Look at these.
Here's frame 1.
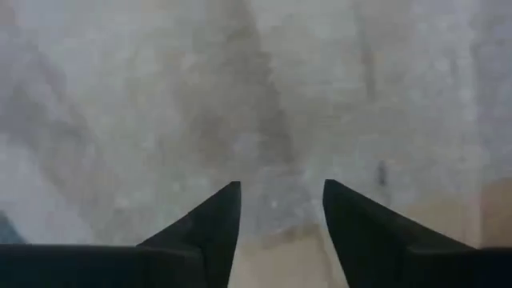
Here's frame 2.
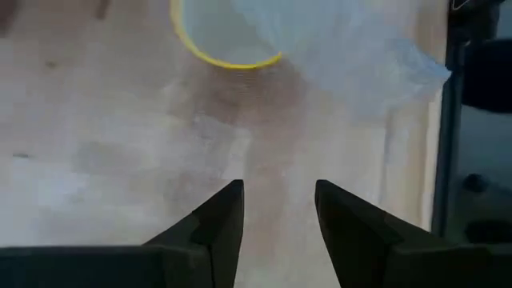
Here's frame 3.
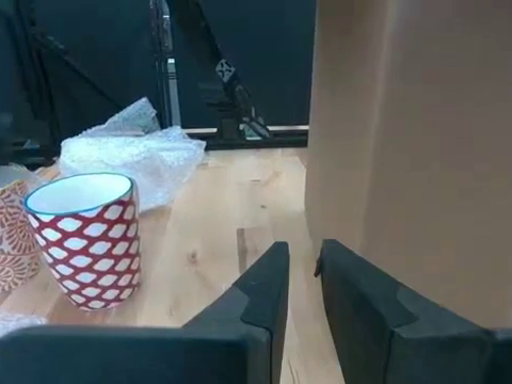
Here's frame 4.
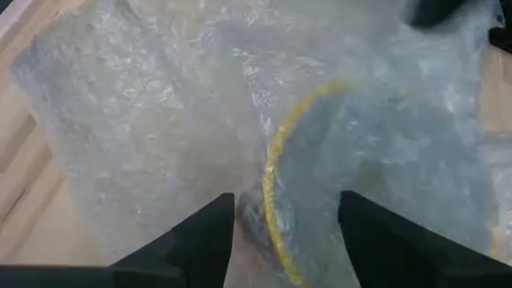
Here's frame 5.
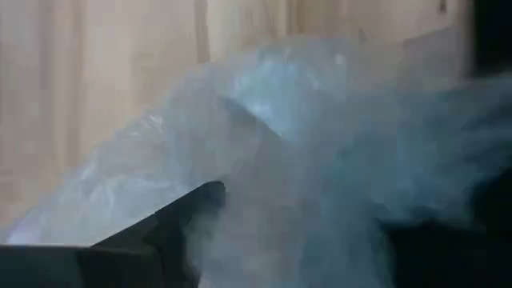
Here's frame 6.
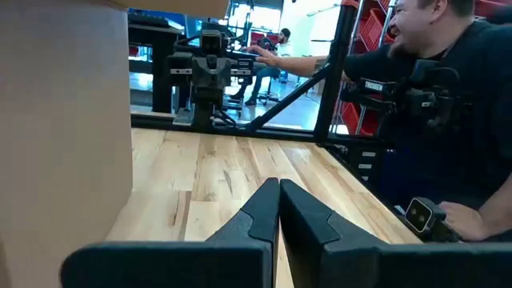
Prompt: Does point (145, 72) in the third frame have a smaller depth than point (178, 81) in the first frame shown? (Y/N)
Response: N

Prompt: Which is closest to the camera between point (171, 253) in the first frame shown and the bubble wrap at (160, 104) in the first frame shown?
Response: point (171, 253) in the first frame shown

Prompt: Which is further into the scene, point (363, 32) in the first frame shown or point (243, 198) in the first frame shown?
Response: point (243, 198) in the first frame shown

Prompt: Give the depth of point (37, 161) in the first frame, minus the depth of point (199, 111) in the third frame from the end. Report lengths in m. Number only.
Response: -0.090

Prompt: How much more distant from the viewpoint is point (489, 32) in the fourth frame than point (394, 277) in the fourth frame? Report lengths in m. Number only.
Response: 0.296

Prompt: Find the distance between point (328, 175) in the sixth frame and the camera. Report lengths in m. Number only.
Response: 0.574

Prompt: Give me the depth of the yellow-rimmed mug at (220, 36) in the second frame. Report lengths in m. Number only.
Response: 0.271

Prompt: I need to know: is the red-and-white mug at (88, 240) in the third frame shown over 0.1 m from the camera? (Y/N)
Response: Y

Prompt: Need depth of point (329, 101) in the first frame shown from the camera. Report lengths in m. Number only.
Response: 0.118

